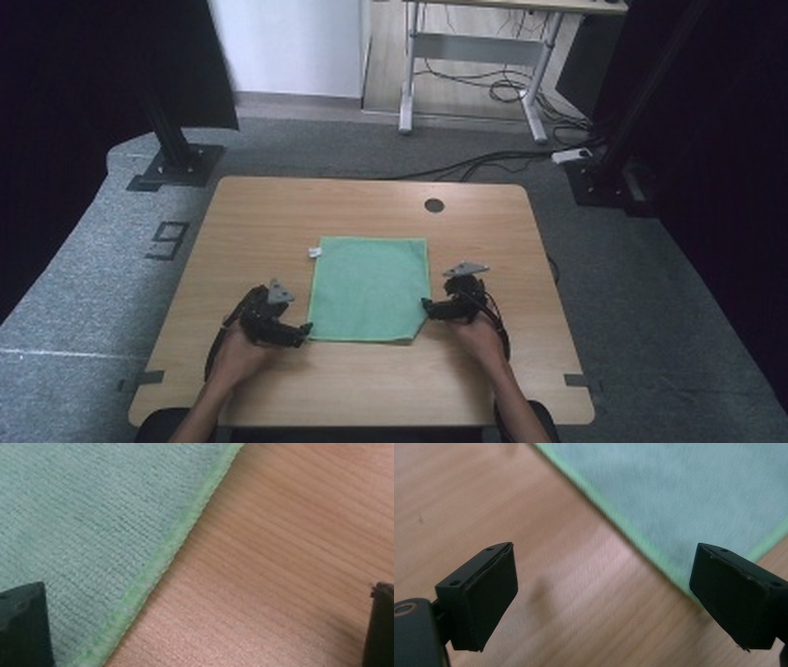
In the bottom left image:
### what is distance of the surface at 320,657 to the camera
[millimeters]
Somewhere near 102 mm.

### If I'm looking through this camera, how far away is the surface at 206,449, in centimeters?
Roughly 13.2 cm from the viewpoint.

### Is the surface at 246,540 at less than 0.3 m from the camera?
yes

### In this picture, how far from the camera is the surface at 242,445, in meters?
Roughly 0.136 m from the viewpoint.

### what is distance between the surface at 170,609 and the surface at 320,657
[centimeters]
About 4.2 cm apart.

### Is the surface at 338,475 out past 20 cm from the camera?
no

